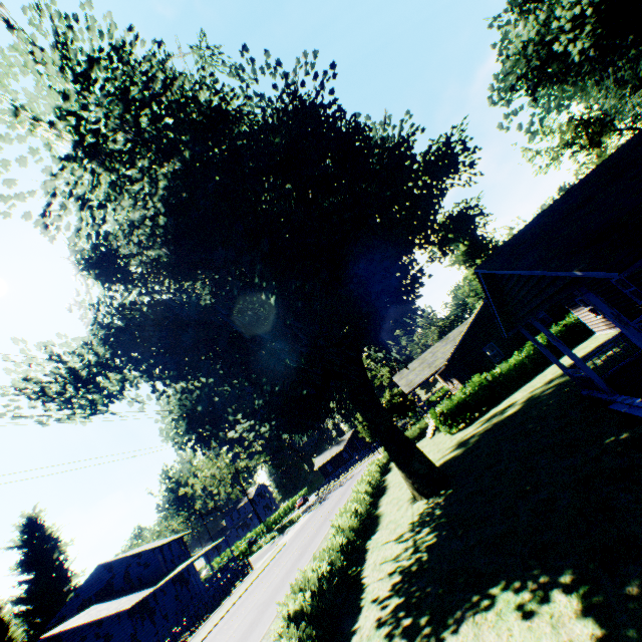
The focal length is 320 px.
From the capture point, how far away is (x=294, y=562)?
22.7 m

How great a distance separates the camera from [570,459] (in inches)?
361

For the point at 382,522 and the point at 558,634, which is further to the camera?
the point at 382,522

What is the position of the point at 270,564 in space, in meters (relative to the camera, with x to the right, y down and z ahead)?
(-4.62, 22.20, 29.30)

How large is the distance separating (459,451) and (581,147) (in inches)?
1890

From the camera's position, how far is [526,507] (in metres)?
8.55

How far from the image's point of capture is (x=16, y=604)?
45.1m

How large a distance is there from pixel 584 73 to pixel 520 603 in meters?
26.3

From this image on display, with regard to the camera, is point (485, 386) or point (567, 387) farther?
point (485, 386)

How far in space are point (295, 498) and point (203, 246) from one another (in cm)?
8147

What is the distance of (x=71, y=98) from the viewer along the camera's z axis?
859cm

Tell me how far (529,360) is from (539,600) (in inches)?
854

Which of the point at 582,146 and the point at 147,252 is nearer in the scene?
the point at 147,252

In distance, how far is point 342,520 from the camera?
55.3 ft

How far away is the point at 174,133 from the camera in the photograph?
997 centimetres

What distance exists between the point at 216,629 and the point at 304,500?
5041 cm

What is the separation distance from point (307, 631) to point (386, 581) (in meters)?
2.81

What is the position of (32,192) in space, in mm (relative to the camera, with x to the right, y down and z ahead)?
(-8086, -3614, 9000)

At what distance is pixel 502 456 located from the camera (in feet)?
43.1

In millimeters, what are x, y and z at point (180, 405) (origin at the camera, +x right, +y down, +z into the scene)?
(-7958, 4786, 18125)

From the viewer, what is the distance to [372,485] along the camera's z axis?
24.0 m

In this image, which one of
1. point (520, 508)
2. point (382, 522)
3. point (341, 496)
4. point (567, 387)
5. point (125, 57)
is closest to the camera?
point (520, 508)

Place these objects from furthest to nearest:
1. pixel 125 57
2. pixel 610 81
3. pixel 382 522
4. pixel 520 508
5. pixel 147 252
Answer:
pixel 610 81 > pixel 382 522 > pixel 125 57 > pixel 147 252 > pixel 520 508
